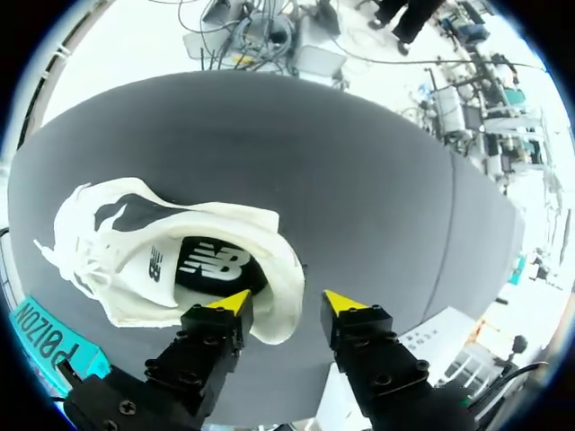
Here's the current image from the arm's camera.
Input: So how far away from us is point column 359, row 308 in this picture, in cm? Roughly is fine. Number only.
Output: 9
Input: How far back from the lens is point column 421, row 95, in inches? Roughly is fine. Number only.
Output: 42
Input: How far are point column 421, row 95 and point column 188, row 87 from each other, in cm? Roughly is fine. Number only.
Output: 185
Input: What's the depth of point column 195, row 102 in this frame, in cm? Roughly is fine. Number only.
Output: 16
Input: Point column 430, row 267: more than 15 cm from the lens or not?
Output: Yep
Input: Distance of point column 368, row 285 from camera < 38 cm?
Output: Yep
